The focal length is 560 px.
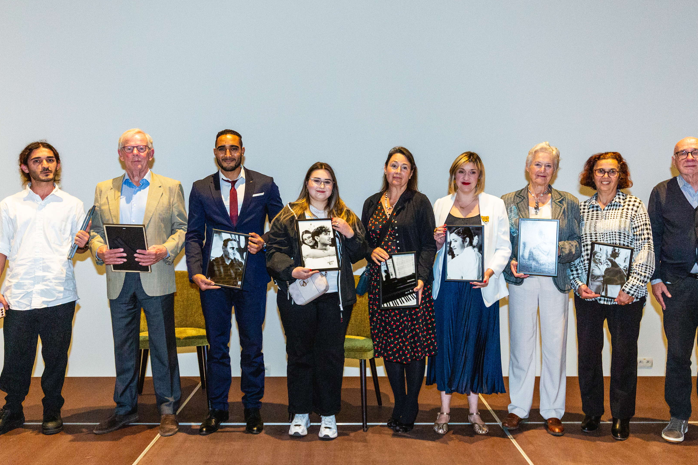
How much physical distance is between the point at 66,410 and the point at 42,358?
427 millimetres

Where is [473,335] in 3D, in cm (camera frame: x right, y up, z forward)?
(80, -66, 359)

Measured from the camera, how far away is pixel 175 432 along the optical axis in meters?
3.70

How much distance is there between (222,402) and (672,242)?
3126mm

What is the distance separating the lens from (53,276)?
12.1 feet

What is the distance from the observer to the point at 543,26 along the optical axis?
197 inches

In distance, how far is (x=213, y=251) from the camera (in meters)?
3.59

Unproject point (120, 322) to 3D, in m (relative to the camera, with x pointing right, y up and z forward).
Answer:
(-1.51, -0.59, 3.73)

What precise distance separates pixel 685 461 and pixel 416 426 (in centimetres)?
160

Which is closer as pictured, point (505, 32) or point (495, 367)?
point (495, 367)

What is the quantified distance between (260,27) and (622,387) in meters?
4.05

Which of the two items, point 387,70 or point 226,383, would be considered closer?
point 226,383

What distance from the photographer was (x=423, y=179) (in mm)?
5081

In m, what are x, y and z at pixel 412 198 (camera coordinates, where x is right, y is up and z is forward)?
(0.41, 0.22, 3.58)

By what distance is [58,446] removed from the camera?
3519 millimetres

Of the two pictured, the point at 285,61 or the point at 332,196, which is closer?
the point at 332,196

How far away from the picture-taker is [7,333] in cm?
373

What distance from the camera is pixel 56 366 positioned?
376 centimetres

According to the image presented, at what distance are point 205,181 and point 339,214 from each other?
3.11 feet

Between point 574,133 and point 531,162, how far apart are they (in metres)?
1.71

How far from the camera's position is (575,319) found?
171 inches
